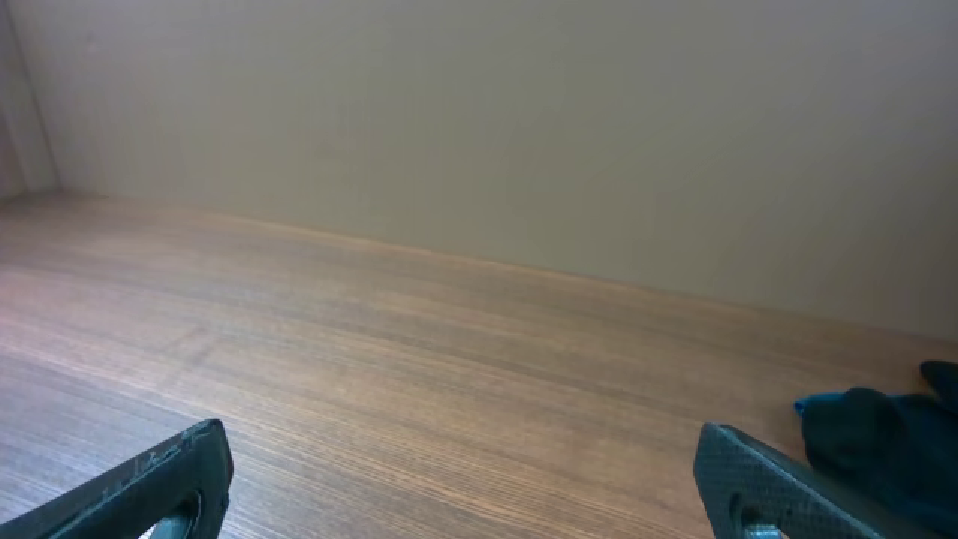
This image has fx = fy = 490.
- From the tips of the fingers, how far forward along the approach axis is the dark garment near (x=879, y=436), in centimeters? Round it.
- 19 centimeters
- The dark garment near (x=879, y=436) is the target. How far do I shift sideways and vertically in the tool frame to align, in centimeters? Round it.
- 28 centimeters right and 18 centimeters down
